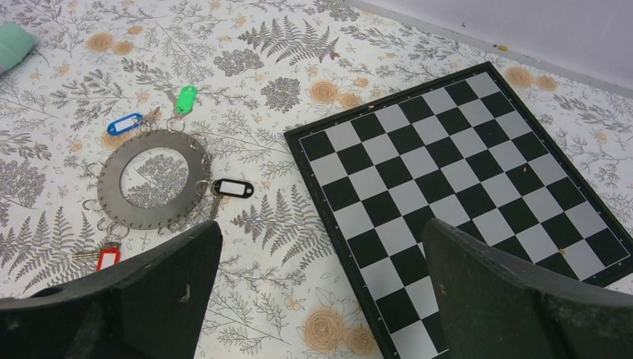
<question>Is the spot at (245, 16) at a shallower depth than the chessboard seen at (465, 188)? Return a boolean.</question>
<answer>false</answer>
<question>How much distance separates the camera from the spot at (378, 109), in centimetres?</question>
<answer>47.3 cm</answer>
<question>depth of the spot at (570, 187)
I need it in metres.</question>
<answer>0.422 m</answer>
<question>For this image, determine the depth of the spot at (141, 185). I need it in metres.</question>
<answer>0.451 m</answer>
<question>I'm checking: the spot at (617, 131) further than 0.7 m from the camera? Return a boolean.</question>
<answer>false</answer>
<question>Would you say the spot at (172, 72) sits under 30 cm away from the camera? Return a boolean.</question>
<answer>false</answer>
